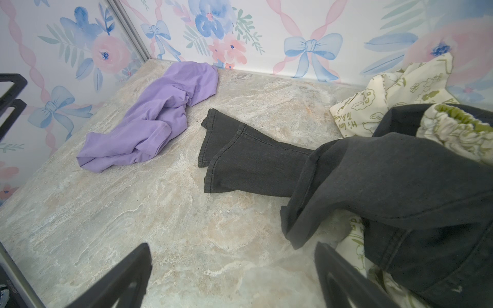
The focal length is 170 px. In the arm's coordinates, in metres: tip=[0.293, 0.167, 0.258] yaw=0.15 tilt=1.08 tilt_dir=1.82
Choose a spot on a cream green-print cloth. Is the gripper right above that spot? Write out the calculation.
Cream green-print cloth: pixel (416, 86)
Spot straight below the gripper: (258, 270)
Gap right in the image ≈ 0.300 m
Gap up in the image ≈ 0.245 m
Image right, in the arm's axes = (cos(yaw), sin(yaw)) = (cos(0.15), sin(0.15)) = (0.989, 0.149)
Image up, in the arm's axes = (-sin(yaw), cos(yaw)) = (-0.149, 0.989)
Move = gap right * image right + gap up * image up = 0.300 * (0.989, 0.149) + 0.245 * (-0.149, 0.989) = (0.260, 0.287) m
New position = tip + move = (0.293, 0.167) + (0.260, 0.287) = (0.553, 0.454) m
Distance to move = sqrt(0.260^2 + 0.287^2) = 0.387 m
Lined up (within 0.02 m)? 0.387 >= 0.02, so no
